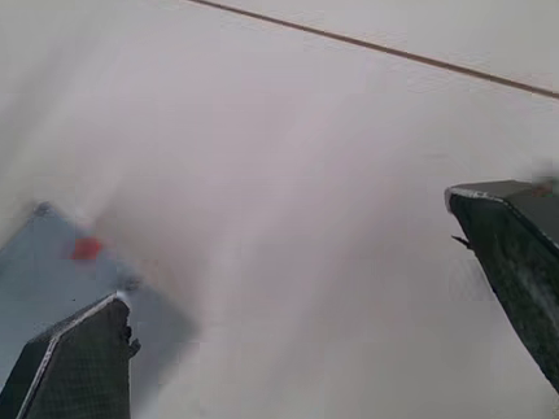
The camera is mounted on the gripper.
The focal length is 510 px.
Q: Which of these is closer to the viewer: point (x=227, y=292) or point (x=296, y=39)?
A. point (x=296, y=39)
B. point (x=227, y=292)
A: B.
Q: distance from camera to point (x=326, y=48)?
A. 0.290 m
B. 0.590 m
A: A.
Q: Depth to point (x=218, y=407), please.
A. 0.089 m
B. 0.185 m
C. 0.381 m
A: B.
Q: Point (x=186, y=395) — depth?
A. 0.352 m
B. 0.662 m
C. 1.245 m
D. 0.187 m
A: D.
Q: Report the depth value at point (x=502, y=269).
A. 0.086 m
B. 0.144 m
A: A.
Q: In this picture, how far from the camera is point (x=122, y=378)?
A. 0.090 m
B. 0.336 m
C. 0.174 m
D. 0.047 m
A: A.
